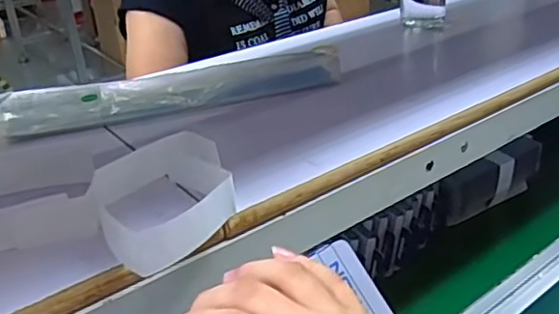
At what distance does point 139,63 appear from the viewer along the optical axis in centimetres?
100.2

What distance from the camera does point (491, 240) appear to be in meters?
0.80

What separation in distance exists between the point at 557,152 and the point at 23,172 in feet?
3.13

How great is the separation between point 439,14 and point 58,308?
1.846 feet

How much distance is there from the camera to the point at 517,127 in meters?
0.58

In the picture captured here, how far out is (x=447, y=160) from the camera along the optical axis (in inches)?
20.40

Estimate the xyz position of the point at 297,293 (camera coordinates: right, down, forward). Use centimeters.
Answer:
(1.0, 6.8, 31.3)

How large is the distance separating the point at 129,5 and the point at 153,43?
82 millimetres

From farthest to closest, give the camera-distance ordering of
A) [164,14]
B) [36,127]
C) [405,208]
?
1. [164,14]
2. [405,208]
3. [36,127]

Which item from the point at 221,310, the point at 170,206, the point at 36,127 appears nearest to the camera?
the point at 221,310

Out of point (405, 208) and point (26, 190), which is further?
point (405, 208)

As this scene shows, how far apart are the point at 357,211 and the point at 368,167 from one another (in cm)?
3.4

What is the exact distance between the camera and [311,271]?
12.73 inches

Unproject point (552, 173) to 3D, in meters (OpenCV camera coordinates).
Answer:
(0.526, 0.033, 1.119)

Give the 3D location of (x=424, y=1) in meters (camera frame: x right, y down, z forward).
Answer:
(0.175, -0.187, 0.702)

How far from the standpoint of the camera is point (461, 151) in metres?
0.53

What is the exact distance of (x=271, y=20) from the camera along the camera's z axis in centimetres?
108.3

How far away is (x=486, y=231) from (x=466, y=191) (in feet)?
0.32

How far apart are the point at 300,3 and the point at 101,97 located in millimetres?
637

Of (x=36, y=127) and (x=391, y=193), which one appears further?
(x=36, y=127)

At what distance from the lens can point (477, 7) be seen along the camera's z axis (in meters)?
1.07

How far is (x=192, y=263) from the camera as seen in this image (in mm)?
412

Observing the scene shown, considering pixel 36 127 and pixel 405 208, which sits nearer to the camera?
pixel 36 127
